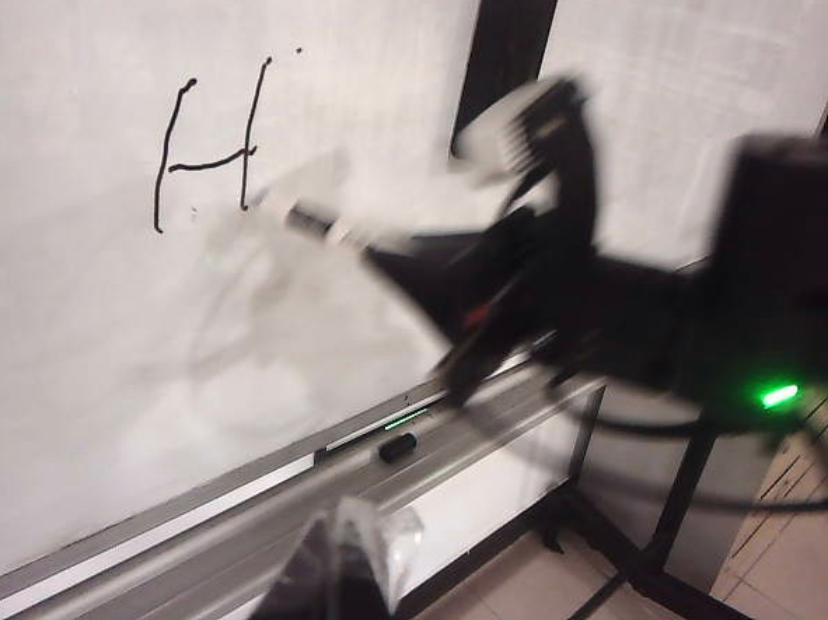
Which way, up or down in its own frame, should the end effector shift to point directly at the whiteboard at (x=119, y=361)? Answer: Move the gripper down.
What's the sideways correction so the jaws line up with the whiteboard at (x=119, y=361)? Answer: 14.6 cm left.
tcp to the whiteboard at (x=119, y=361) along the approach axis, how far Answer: The whiteboard at (x=119, y=361): 22.8 cm.
